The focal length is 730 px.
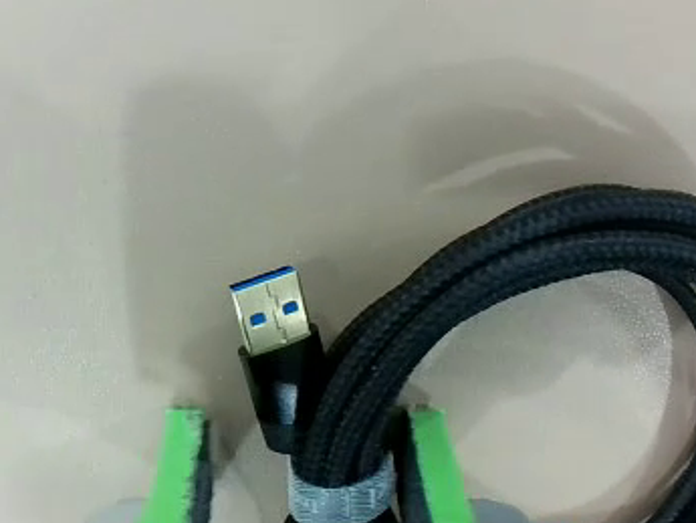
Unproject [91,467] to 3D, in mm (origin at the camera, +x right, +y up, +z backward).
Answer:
(-58, -47, -157)

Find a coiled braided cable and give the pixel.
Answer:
[573, 390]

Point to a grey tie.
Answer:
(341, 493)

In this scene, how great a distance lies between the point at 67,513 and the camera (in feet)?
0.531

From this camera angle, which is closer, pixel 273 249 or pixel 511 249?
pixel 511 249

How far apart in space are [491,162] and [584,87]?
2.4cm

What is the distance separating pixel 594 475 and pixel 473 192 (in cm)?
8.1

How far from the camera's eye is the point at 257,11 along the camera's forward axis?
0.408ft

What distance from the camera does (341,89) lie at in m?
0.131

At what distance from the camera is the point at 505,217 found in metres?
0.120

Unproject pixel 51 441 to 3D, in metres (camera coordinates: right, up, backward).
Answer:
(-0.066, -0.041, -0.153)

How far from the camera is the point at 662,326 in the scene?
157 mm

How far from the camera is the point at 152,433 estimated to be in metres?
0.155

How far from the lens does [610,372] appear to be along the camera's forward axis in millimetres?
160

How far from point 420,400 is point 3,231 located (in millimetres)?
94

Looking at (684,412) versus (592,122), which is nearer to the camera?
(592,122)

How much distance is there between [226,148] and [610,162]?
75 millimetres

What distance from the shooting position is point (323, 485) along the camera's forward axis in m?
0.131

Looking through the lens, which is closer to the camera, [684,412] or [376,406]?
[376,406]
